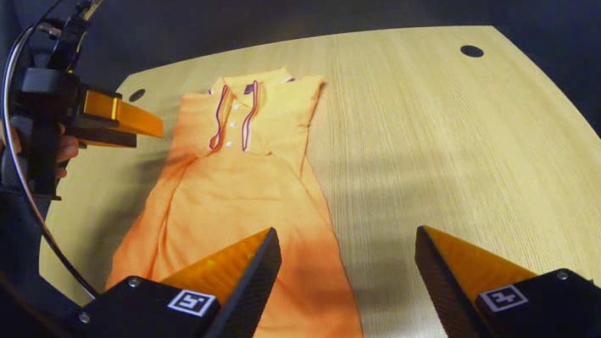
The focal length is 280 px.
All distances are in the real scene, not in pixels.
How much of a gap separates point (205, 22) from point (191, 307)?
694 millimetres

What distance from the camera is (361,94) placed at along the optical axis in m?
0.429

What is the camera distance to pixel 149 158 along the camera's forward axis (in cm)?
43.8

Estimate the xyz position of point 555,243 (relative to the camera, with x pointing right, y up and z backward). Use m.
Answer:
(0.279, -0.120, -0.199)

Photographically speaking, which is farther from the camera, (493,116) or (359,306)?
(493,116)

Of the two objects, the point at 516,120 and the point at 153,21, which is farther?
the point at 153,21

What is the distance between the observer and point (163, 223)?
1.074 feet

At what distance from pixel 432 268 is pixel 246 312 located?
86mm

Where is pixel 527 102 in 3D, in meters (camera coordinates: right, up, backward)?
(0.373, 0.107, -0.324)

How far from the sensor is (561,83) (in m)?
0.454

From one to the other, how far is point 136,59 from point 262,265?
84.2 cm

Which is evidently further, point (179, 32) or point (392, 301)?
point (179, 32)

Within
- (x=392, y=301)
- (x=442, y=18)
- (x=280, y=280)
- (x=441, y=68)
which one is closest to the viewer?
(x=392, y=301)

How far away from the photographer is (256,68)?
566 mm

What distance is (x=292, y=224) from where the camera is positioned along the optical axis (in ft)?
1.005

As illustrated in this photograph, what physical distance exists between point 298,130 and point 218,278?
12.04 inches

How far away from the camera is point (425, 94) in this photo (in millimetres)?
397

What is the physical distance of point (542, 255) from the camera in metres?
0.199

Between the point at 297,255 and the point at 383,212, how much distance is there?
0.358 ft

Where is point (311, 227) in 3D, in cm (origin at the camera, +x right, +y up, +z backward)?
(1.1, -7.5, -30.0)

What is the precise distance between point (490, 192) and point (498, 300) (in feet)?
0.863

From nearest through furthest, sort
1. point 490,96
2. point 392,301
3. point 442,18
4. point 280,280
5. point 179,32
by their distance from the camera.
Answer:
point 392,301
point 280,280
point 490,96
point 442,18
point 179,32

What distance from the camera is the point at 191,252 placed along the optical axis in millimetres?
301
